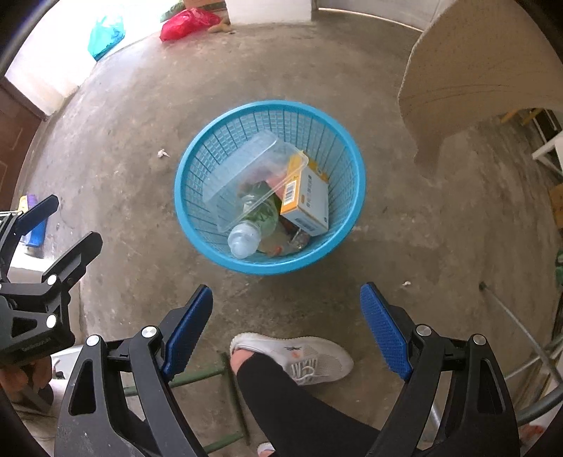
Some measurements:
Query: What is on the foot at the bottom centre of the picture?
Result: A white sneaker
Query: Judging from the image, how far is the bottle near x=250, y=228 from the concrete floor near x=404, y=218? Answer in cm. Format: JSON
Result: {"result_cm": 37.4}
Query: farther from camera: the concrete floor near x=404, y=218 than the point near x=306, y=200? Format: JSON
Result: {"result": true}
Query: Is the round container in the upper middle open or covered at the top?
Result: Open
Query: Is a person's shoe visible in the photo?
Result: Yes, a light-coloured one
